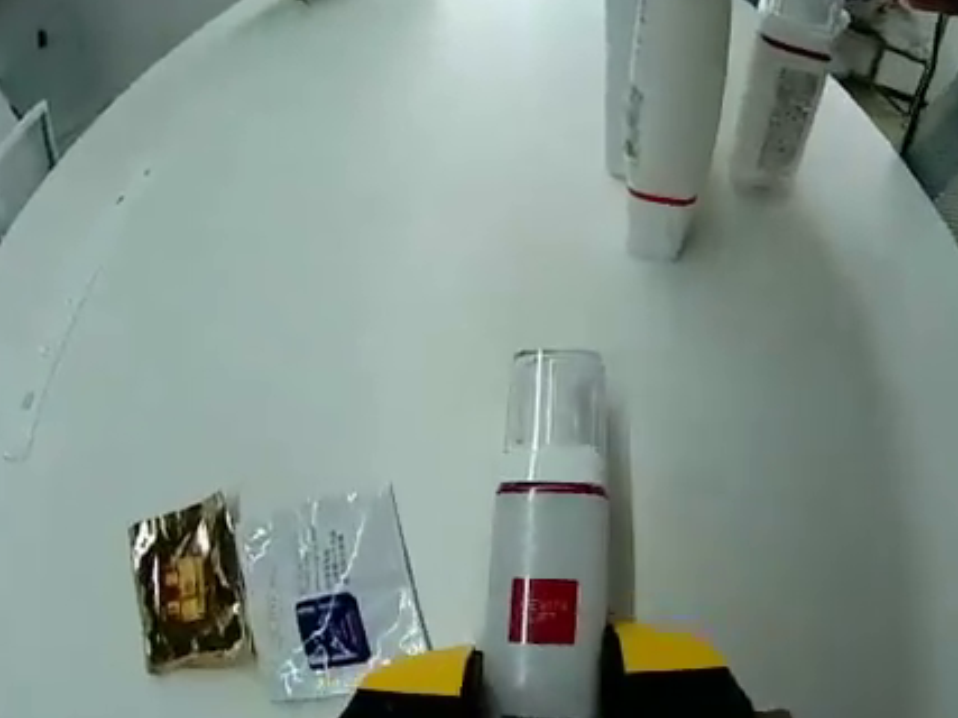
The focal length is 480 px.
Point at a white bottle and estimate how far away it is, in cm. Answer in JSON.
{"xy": [544, 629], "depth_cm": 9.5}
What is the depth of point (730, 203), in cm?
19.0
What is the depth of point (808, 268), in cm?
17.2
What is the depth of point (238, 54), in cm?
41.7
